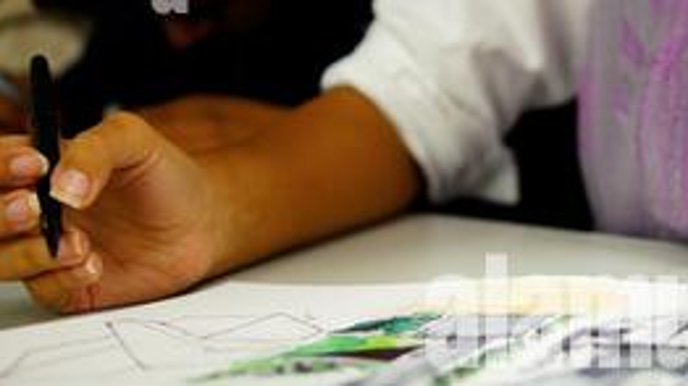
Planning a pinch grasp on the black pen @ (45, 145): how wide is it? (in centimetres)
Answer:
Approximately 1.2 centimetres
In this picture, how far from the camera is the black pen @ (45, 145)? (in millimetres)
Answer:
Approximately 899 millimetres
